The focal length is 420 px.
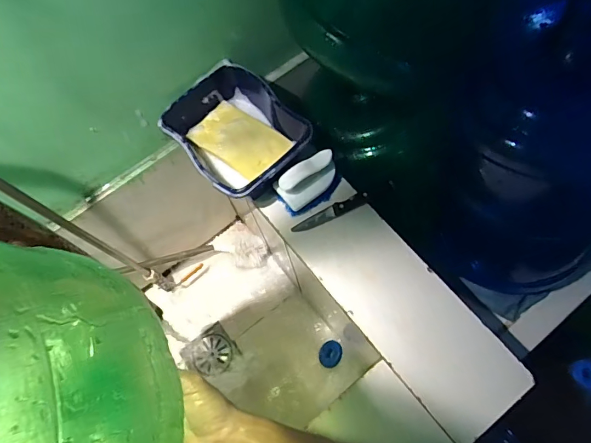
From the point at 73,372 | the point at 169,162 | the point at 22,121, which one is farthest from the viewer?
the point at 169,162

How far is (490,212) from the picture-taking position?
62.7cm

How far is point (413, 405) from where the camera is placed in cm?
53.8

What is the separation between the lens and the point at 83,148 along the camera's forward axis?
61.2 cm

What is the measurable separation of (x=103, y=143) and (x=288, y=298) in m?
0.524

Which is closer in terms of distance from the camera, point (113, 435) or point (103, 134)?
point (113, 435)

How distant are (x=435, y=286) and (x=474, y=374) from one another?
12.4cm

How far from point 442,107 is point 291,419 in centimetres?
68.3

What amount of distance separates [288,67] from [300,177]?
0.269 metres

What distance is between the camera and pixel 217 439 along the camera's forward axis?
40.1 centimetres

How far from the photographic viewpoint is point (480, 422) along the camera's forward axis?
52.4 centimetres

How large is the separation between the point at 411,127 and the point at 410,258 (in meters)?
0.231

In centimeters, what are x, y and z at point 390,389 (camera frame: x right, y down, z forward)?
(12.4, 22.0, 54.8)

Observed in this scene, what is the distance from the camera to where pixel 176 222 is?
0.963m

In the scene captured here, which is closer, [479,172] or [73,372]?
[73,372]

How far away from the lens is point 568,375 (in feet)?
2.891

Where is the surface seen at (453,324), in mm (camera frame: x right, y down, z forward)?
(217, 142, 577)

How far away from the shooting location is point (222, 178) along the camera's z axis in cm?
65.8

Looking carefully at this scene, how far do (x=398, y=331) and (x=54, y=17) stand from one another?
58.3 centimetres

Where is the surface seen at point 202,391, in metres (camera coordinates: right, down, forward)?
(-0.090, 0.165, 0.409)

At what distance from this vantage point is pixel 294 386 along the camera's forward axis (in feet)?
2.970

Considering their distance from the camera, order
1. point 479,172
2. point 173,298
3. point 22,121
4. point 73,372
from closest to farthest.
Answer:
point 73,372 → point 22,121 → point 479,172 → point 173,298
